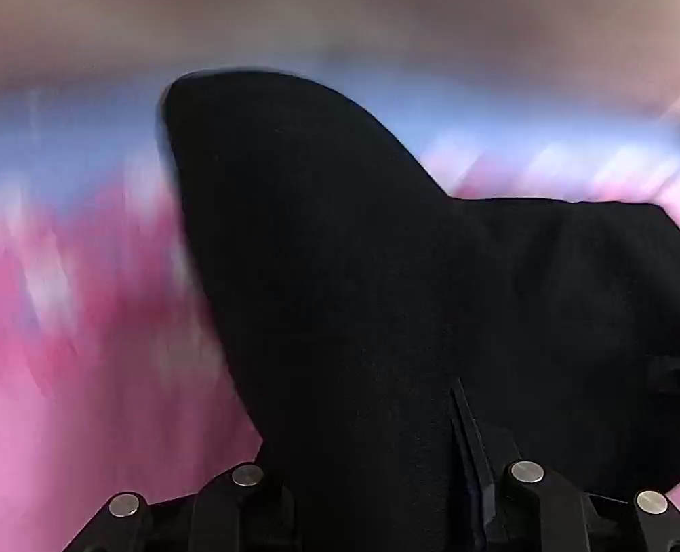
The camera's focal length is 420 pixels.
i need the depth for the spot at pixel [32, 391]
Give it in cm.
15
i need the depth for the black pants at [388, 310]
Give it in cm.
12
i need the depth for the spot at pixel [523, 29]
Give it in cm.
23
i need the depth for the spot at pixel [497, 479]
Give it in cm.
8
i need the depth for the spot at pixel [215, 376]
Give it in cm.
16
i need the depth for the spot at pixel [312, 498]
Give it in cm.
9
